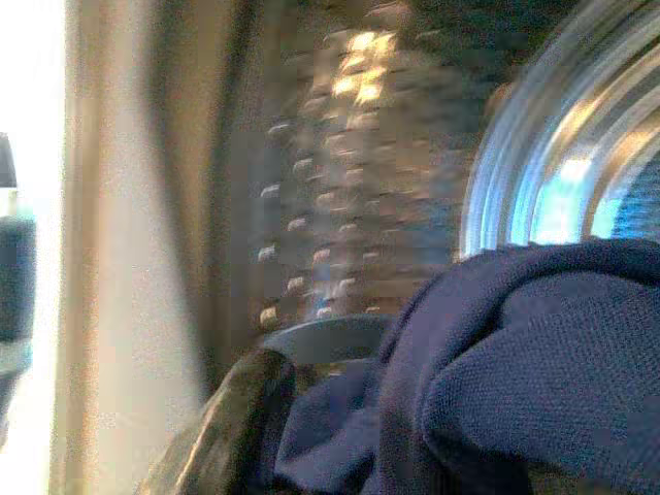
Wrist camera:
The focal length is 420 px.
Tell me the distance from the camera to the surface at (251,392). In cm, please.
7.4
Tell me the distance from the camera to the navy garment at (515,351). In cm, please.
6.1
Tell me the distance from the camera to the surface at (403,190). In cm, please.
47.9
